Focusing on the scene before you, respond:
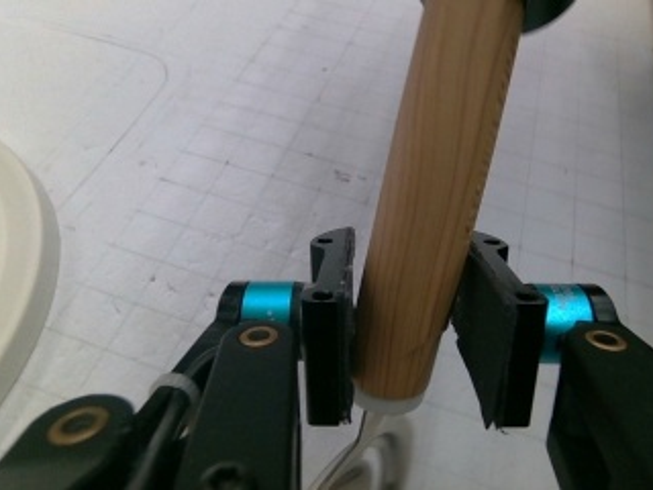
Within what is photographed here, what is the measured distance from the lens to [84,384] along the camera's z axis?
161 millimetres

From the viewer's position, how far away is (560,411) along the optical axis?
7.0cm

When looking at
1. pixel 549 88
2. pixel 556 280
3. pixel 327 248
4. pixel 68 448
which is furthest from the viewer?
pixel 549 88

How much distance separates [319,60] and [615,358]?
0.242 m

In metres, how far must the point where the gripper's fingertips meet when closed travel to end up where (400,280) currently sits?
0.024

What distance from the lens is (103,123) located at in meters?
0.232

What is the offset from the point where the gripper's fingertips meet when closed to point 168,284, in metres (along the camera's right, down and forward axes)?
(-0.081, 0.009, 0.070)

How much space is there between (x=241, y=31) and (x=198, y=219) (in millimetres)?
144

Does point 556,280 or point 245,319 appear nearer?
point 245,319

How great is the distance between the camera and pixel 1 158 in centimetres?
20.5

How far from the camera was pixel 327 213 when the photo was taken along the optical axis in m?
0.202

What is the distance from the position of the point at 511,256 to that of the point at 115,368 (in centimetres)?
16.3

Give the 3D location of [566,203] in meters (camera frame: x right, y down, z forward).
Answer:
(0.116, -0.020, 0.206)

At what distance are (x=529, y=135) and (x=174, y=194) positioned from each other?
0.184 meters

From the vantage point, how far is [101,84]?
24.9 centimetres

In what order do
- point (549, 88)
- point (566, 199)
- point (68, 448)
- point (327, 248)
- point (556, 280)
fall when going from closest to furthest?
point (68, 448), point (327, 248), point (556, 280), point (566, 199), point (549, 88)

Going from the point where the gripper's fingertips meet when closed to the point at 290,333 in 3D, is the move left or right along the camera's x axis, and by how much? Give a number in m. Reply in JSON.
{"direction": "left", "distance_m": 0.024}

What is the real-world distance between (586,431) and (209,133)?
0.690ft

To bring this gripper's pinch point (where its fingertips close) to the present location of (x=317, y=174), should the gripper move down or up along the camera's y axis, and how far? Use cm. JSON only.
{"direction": "up", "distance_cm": 4.1}

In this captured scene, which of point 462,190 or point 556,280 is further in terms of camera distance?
point 556,280

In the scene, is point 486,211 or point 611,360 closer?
point 611,360

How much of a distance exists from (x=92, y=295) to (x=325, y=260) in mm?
128

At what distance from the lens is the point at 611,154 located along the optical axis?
22.5cm

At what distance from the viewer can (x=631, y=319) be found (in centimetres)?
17.3

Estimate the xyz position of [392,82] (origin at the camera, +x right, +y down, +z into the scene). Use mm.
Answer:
(39, -94, 253)

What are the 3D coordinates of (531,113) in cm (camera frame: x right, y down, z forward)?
(11.6, -7.4, 24.1)

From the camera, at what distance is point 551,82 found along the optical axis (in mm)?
256
